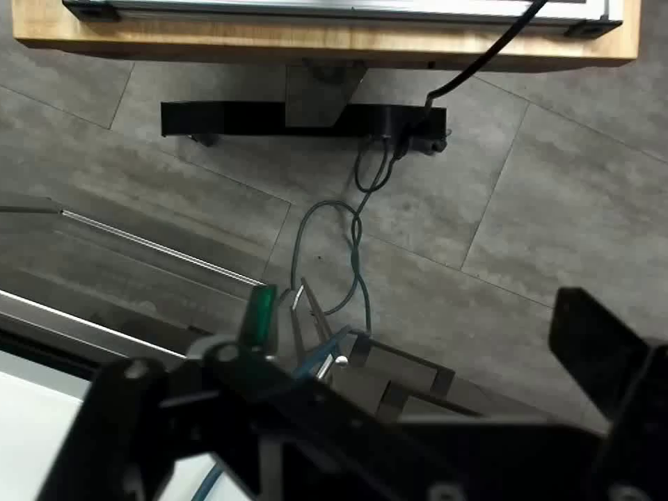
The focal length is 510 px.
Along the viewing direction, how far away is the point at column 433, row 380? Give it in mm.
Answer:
1248 mm
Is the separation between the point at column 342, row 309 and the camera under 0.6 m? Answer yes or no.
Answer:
no
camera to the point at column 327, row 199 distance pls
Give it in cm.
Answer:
123.0 cm
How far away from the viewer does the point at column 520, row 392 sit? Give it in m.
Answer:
1.316 m
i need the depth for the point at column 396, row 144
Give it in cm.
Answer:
120.1 cm
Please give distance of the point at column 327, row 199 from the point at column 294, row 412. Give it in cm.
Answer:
115.2 cm
